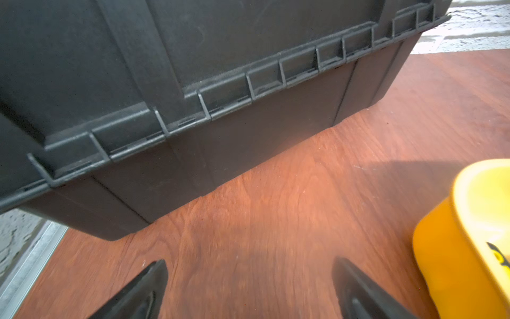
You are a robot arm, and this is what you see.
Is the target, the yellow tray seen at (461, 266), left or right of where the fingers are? right
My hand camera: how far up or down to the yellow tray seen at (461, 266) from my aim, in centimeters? down by 0.4
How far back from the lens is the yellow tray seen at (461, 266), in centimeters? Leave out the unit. 9.8
